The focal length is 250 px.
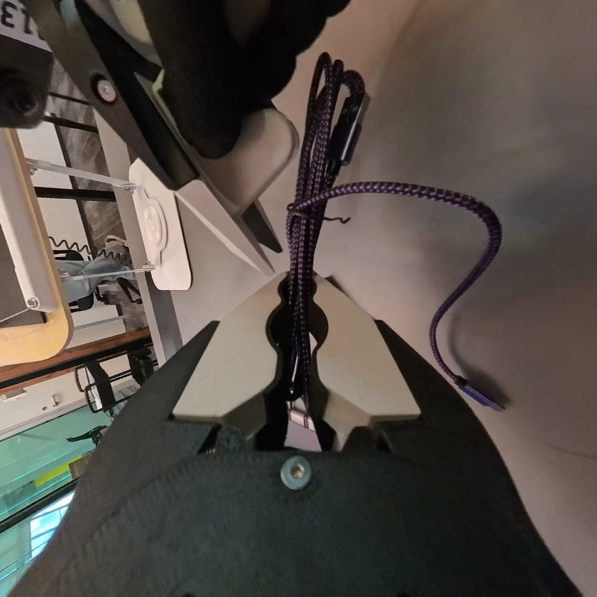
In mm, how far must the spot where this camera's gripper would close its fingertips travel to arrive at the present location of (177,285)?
353

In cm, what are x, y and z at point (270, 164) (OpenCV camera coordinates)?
(-1.3, -6.2, 11.6)

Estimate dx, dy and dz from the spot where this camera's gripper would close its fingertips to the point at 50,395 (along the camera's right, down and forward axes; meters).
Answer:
(-2.984, 1.186, 2.866)

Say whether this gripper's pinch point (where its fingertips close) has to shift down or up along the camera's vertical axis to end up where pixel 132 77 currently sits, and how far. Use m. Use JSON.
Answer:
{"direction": "up", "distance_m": 0.067}

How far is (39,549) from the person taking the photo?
12.613ft

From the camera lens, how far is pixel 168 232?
1.344 ft

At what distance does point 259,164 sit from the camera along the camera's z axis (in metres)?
0.12

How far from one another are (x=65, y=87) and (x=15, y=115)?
177.97 inches

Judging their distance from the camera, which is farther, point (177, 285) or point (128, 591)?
point (177, 285)

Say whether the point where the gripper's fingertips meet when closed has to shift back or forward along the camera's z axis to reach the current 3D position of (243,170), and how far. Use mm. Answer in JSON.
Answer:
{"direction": "back", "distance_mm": 34}

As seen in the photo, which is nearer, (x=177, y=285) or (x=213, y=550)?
(x=213, y=550)

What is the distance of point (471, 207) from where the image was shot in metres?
0.09

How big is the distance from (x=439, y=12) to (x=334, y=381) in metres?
0.20

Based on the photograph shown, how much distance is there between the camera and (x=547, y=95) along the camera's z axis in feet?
0.39

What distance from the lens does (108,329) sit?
341.5 centimetres

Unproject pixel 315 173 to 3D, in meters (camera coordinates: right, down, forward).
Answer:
(0.007, -0.055, 0.110)

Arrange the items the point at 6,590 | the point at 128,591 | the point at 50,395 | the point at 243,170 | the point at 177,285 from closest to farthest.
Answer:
the point at 128,591
the point at 243,170
the point at 177,285
the point at 50,395
the point at 6,590

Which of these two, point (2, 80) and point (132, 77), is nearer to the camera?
point (132, 77)

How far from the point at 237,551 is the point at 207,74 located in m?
0.13

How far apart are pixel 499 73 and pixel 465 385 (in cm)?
17.4

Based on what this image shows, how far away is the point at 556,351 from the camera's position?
13.6 cm

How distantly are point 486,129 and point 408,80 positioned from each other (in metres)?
0.06

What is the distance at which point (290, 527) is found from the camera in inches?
1.66

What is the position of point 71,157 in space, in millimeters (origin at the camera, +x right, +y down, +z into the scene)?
(-3137, -1954, 3464)

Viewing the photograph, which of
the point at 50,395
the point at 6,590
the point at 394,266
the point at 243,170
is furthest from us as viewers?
the point at 6,590

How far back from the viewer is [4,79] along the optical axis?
118 mm

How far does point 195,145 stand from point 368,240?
13.2 centimetres
